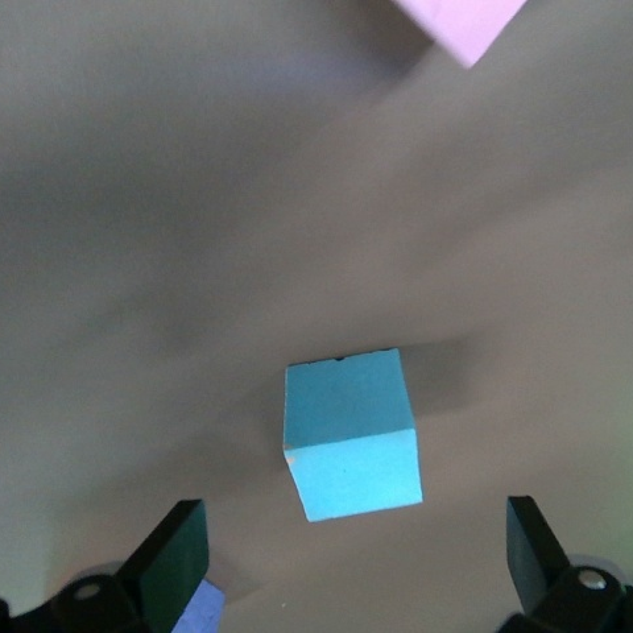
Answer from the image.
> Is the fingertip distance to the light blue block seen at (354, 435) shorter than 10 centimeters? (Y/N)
Y
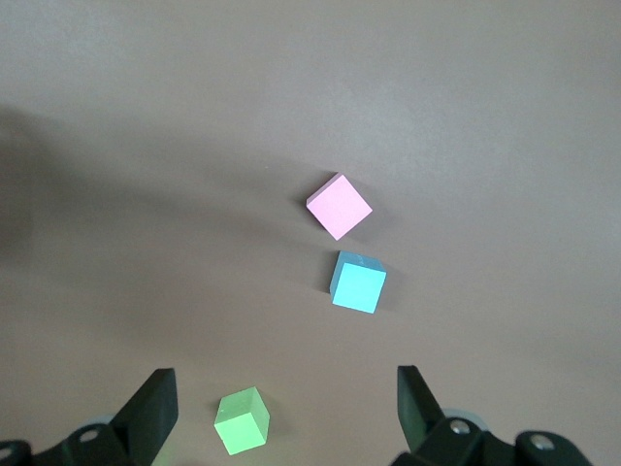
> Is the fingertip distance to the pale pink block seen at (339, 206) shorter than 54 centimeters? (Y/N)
Y
